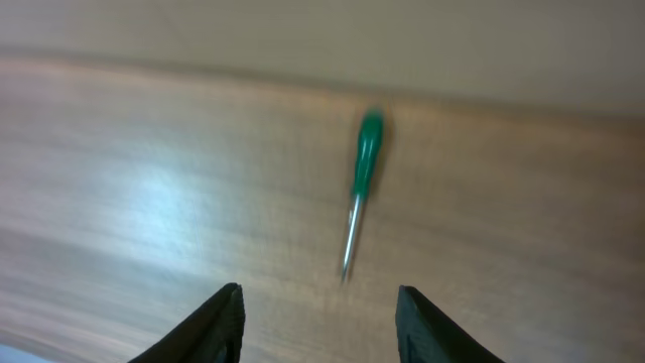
Estimate the distance between the fingertips and the green screwdriver seen at (370, 135). Give it in cm. 18.3
